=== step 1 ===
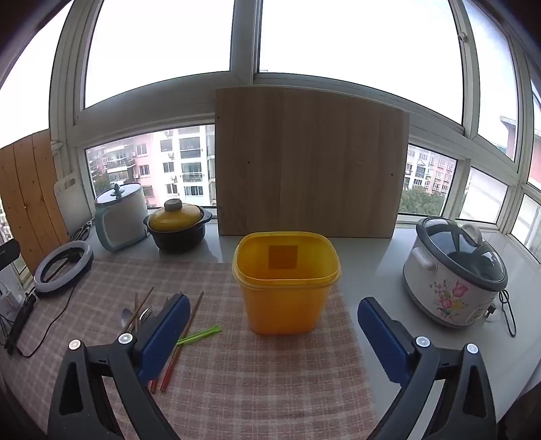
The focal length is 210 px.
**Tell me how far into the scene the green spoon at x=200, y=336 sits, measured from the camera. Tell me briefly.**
Looks like 12.1 inches.

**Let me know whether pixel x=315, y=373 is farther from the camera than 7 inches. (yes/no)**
yes

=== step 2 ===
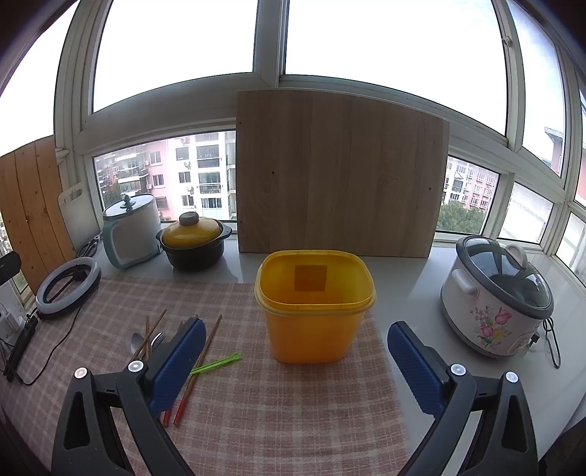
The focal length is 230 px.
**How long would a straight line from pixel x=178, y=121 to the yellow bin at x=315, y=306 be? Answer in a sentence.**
It's about 22.0 inches.

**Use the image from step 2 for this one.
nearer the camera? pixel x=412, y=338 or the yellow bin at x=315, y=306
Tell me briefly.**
Pixel x=412, y=338, I think.

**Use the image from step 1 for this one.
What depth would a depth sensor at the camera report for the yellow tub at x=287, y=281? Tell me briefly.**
Maybe 9.5 inches.

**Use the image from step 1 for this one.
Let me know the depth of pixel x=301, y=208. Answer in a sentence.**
I'd estimate 22.3 inches.

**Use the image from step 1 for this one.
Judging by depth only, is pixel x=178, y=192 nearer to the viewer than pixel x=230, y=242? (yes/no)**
no

